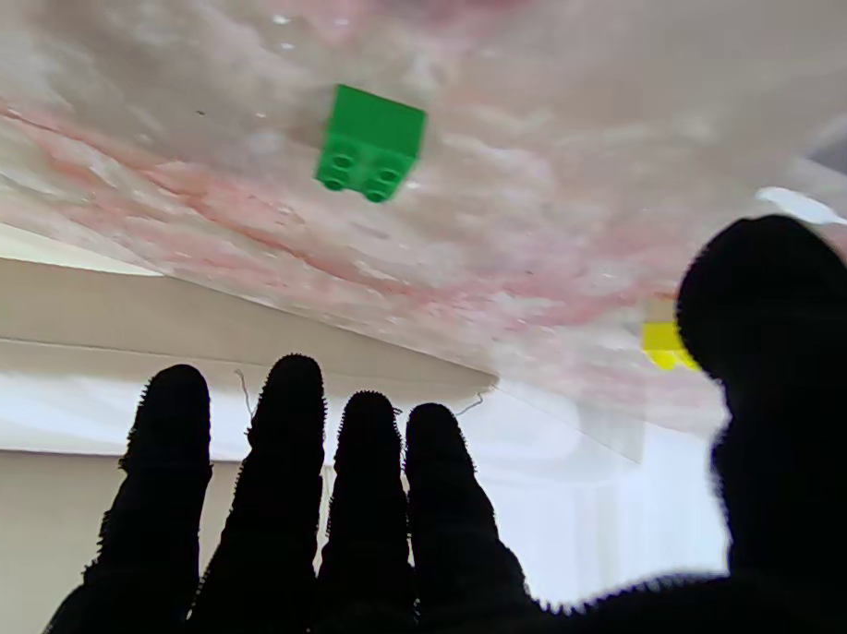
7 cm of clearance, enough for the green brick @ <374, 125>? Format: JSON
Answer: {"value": true}
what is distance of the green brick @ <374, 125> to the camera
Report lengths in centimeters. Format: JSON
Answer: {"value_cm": 16.8}
